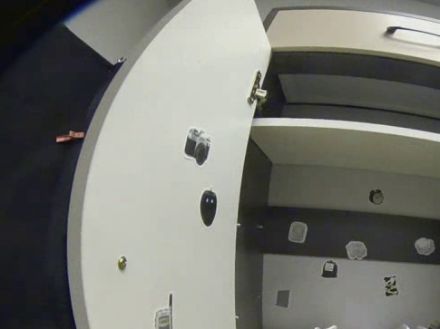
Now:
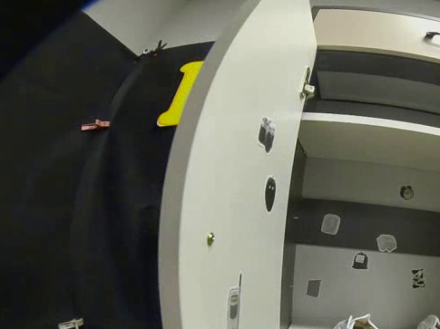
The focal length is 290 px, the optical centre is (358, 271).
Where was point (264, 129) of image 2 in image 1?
[193, 140]
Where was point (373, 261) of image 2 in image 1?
[343, 269]
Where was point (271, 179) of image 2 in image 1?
[209, 192]
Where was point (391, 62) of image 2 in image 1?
[353, 60]
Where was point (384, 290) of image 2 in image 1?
[355, 299]
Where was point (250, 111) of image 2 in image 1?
[174, 123]
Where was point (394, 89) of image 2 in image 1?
[360, 89]
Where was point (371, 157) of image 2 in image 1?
[336, 160]
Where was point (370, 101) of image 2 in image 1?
[337, 102]
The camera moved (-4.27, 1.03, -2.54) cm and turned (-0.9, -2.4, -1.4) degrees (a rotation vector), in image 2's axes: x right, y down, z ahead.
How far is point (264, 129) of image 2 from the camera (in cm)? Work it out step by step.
In image 1: (193, 140)
Lens distortion: too large to triangulate
Depth by eye ≈ 22.8 cm
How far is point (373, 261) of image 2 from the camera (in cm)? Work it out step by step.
In image 1: (343, 269)
Lens distortion: small
Corrected for the turn = (343, 269) rotated by (0.9, 2.4, 1.4) degrees = (355, 264)
Parallax in x = 355 - 373 = -18 px
Pixels from centre = 355 - 358 = -3 px
Depth = (focal length * move right - pixels from centre * move ahead) / parallax = (290 * (-4.27) - (-3) * (-2.54)) / (-18) = (-1238.3 - 7.62) / (-18) = -1245.92 / (-18) = 69.2 cm
